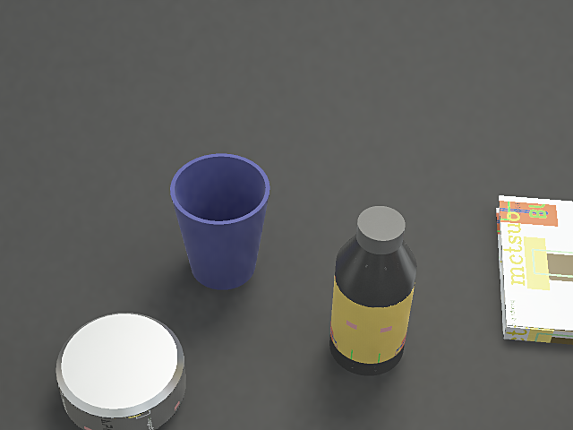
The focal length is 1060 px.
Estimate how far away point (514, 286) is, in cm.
77.9
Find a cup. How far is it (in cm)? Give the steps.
Pixel: (221, 200)
Edge pixels: (202, 283), (226, 154)
Span in pixels = √((226 − 202)² + (283 − 154)²) = 131 px
True span ≈ 9.8 cm
Depth = focal length × true span / span in pixels = 1060 × 9.8 / 131 = 79.3 cm
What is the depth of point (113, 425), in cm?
68.4
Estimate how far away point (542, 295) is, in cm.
77.4
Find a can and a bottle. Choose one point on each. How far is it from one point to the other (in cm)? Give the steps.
Can: at (122, 374), depth ≈ 69.6 cm
Bottle: at (372, 294), depth ≈ 67.6 cm
Gap across the image ≈ 17.2 cm
Depth gap = 69.6 − 67.6 = 2.0 cm
Distance = √(gap across the image² + depth gap²) = √(17.2² + 2.0²) = 17.3 cm
